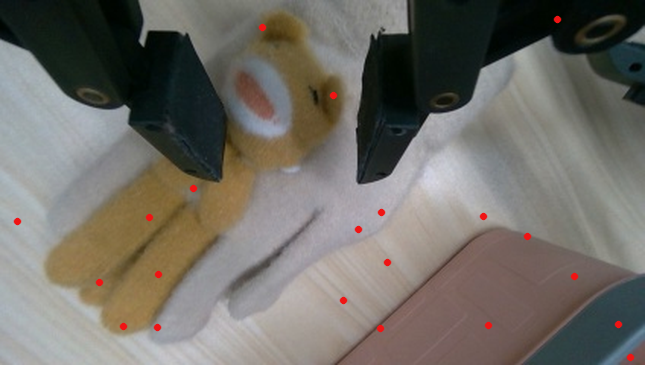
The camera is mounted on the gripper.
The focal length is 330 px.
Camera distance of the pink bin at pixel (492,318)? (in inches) approximately 5.2 in
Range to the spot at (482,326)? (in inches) approximately 5.2 in
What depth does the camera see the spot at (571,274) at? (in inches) approximately 5.0 in
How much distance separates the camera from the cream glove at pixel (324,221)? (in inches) approximately 5.2 in
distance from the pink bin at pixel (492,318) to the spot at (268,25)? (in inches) approximately 5.3 in
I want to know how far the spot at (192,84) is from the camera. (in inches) approximately 3.0 in
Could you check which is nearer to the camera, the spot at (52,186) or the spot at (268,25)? the spot at (268,25)
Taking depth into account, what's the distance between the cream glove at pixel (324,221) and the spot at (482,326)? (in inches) approximately 3.0 in
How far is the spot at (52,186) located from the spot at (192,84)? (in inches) approximately 4.3 in
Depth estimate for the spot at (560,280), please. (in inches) approximately 5.0 in
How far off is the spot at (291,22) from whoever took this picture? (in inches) approximately 3.6 in
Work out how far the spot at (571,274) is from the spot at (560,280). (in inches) approximately 0.2 in
